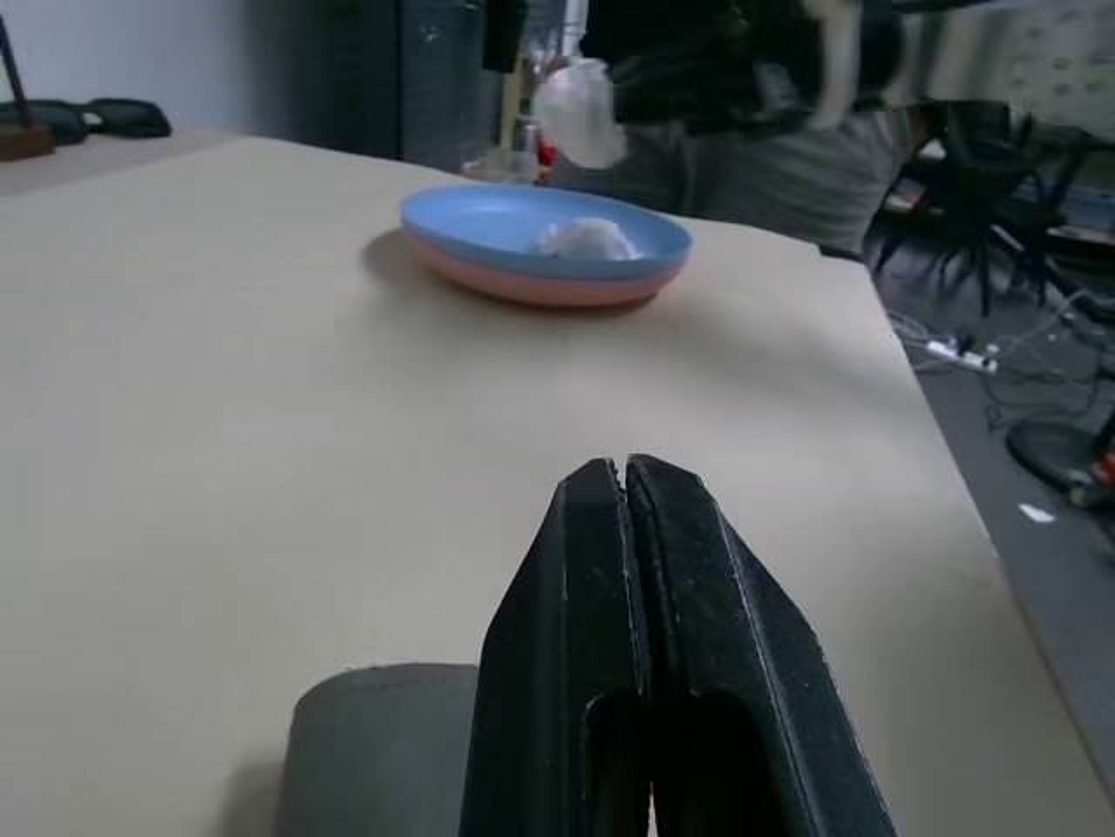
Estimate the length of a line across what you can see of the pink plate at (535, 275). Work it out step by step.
True span ≈ 14.3 cm
Opposite edges: (424, 263), (659, 290)
Span in pixels = √((659 − 424)² + (290 − 263)²) = 237 px
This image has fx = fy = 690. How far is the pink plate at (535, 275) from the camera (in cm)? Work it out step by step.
Depth = focal length × true span / span in pixels = 690 × 14.3 / 237 = 41.6 cm
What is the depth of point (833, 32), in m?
0.307
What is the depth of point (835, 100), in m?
0.320
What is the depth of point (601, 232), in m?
0.434
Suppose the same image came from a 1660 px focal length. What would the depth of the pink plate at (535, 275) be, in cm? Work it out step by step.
Depth = focal length × true span / span in pixels = 1660 × 14.3 / 237 = 100.2 cm
